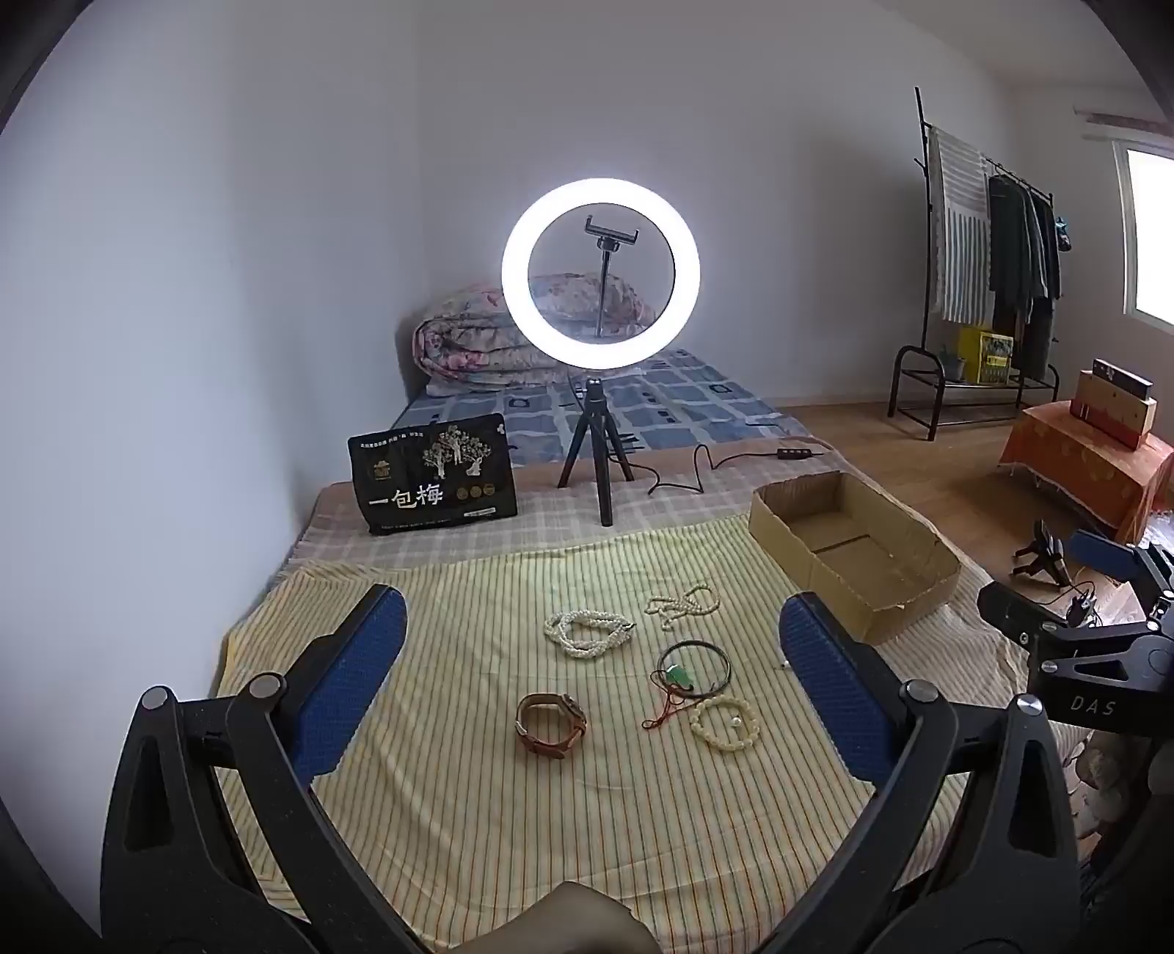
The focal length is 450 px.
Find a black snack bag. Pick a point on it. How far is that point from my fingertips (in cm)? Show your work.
Where the fingertips would meet: pixel (587, 581), depth ≈ 13.1 cm
Black snack bag: pixel (434, 485), depth ≈ 62.2 cm
Forward = object depth - fingertip depth = 62.2 - 13.1 = 49.1 cm
Right of the fingertips ≈ -22.1 cm
Down from the fingertips ≈ -0.4 cm
Straight-line distance = √(forward² + right² + down²) = √(49.1² + (-22.1)² + (-0.4)²) = 53.8 cm
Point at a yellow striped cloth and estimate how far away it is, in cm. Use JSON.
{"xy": [456, 734], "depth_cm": 32.7}
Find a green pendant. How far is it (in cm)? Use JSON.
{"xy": [676, 674], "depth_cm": 37.9}
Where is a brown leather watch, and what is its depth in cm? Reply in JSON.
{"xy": [551, 727], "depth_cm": 33.8}
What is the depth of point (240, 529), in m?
0.46
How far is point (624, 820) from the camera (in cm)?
25.5
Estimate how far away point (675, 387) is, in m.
1.31
